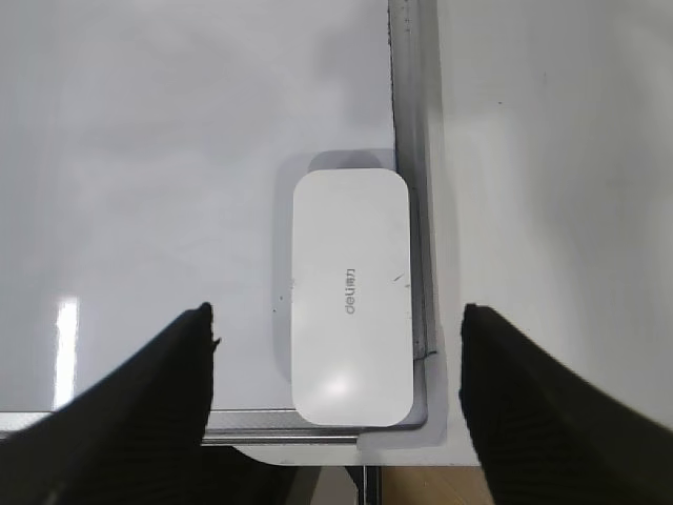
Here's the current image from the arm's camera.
Depth comparison between the eraser at 349,298 and the spot at pixel 73,325: which is farther?
the spot at pixel 73,325
If you stretched a string from the eraser at 349,298 straight to the blackboard at 352,231, how long would it be in cm? Round it. Say it as you would aloud.
three centimetres
Tell me the distance from the viewpoint to the blackboard at 352,231. (Unit: cm) Round it. Say it as you would aloud.
twenty-seven centimetres
Could you estimate how far the spot at pixel 425,276 is from the camera in cm? Round it. Say it as you would aloud.
thirty centimetres
Would you say the spot at pixel 240,222 sits under 13 centimetres away from the camera? Yes or no?
no
Under 36 centimetres from the camera, the spot at pixel 362,288? Yes or no?
yes
Say the depth of the spot at pixel 233,54. (Unit: cm) Round it. Say it as you would aloud.
thirty-two centimetres
